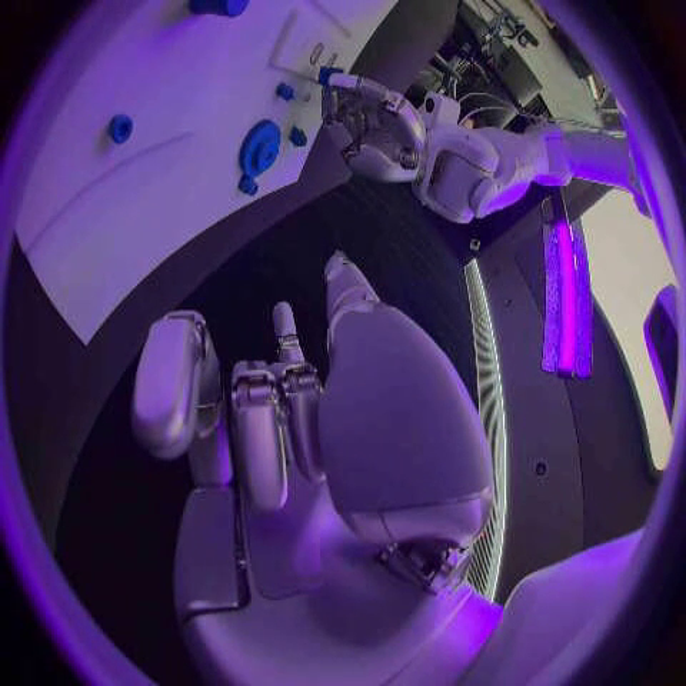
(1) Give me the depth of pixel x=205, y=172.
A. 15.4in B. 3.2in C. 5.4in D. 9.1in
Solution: C
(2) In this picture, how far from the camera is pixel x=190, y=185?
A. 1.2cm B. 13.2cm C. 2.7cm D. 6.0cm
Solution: B
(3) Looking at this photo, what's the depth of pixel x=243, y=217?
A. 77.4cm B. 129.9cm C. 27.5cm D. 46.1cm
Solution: C
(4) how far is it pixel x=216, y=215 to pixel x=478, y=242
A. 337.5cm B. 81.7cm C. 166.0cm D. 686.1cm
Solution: A
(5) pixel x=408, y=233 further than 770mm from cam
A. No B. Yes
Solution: B
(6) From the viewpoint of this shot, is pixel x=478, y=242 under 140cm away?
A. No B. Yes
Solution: A
